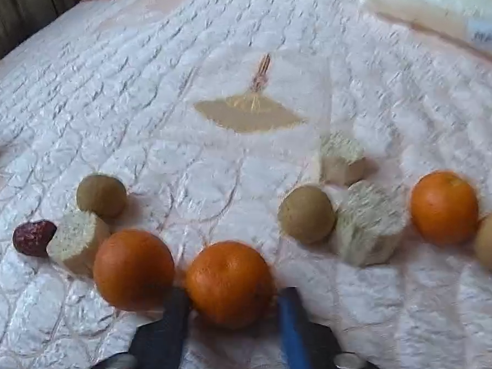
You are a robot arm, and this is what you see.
Query: how far away is the orange seen at (229, 282) from the camera in this shot
A. 0.075 m
B. 0.111 m
Result: B
Query: Tell me the width of the orange seen at (229, 282) in the real world.
A. 0.113 m
B. 0.057 m
C. 0.029 m
D. 0.015 m
Result: C
Query: What's the distance to the pale quilted cover seen at (103, 91) from the camera position?
A. 0.253 m
B. 0.396 m
Result: A
Query: What is the true 3D distance from the orange seen at (229, 282) to the bagged white radish seen at (470, 14)?
A. 0.190 m
B. 0.319 m
Result: B
